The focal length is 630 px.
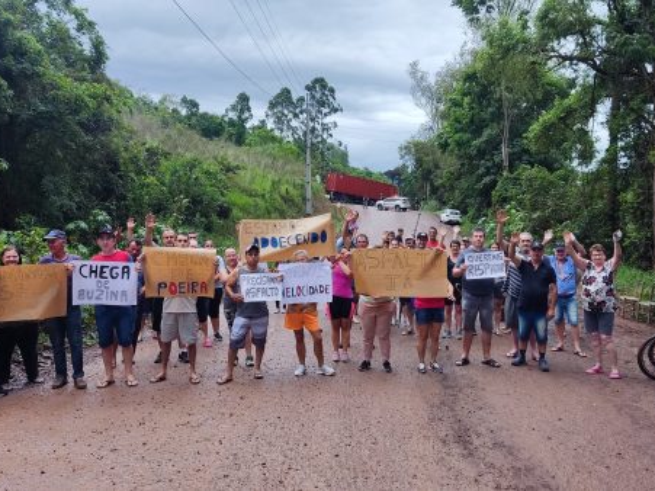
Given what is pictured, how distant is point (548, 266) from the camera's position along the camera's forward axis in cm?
901

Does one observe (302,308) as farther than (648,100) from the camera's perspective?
No

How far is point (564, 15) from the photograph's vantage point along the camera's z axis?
48.8 ft

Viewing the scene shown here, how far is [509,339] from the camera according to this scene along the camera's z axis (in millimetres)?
11503

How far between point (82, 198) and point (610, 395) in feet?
53.0

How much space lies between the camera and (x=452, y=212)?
42.4 meters

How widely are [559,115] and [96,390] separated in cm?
1527

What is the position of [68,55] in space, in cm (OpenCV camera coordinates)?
(-878, -644, 2182)

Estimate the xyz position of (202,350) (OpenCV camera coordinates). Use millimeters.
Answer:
(-2038, 1721, 10430)

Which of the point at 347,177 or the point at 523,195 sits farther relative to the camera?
the point at 347,177

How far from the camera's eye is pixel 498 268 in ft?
30.4

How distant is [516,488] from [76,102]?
15.8 meters

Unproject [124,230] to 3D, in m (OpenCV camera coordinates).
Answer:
(-6.85, -0.51, 21.61)

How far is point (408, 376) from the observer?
860cm

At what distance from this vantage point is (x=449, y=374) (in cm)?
882

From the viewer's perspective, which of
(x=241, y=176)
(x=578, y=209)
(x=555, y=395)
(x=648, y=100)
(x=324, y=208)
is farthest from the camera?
(x=324, y=208)

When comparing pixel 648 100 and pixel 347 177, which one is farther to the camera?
pixel 347 177

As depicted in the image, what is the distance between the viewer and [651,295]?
49.5ft

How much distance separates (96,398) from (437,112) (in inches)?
2144

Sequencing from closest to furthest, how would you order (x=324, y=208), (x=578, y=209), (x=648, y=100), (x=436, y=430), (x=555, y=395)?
(x=436, y=430)
(x=555, y=395)
(x=648, y=100)
(x=578, y=209)
(x=324, y=208)

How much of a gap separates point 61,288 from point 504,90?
31.9 meters

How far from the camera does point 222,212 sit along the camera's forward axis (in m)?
29.0

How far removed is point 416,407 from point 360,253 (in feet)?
8.42
